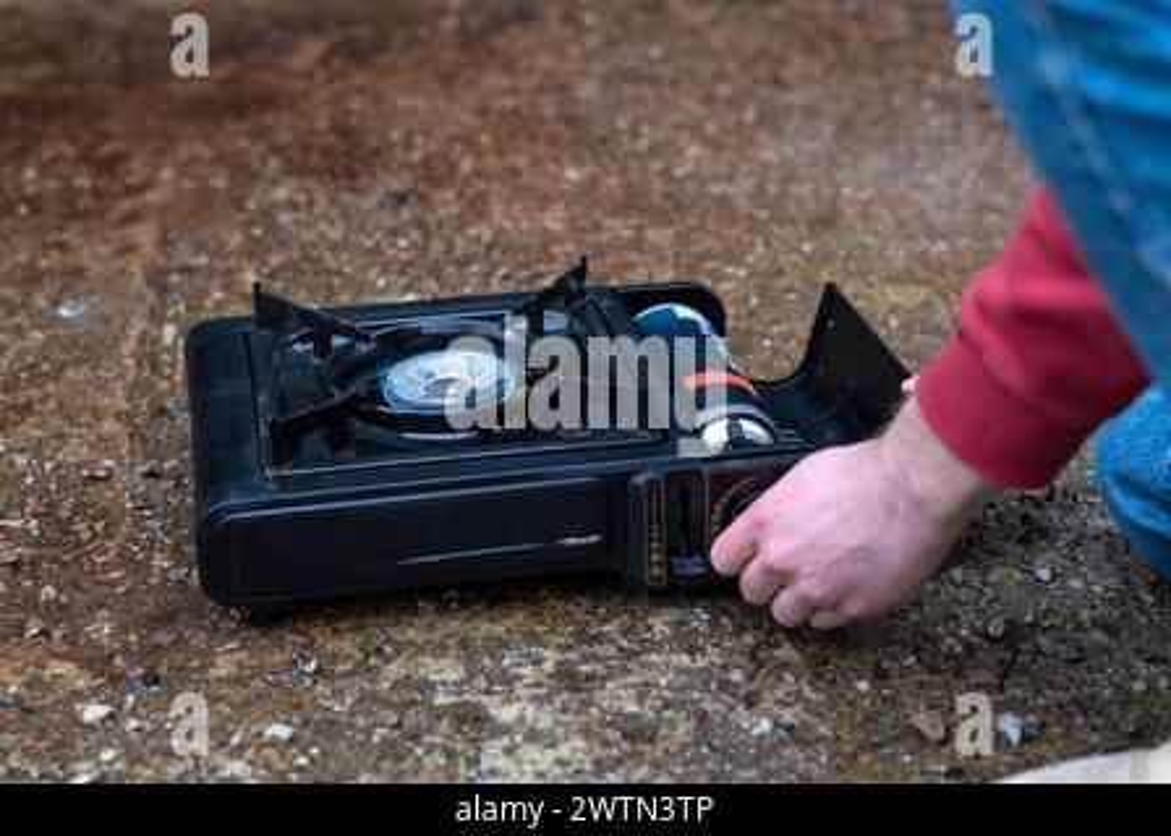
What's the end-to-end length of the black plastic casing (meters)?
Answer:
0.36 m
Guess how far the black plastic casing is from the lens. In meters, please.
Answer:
1.38 m
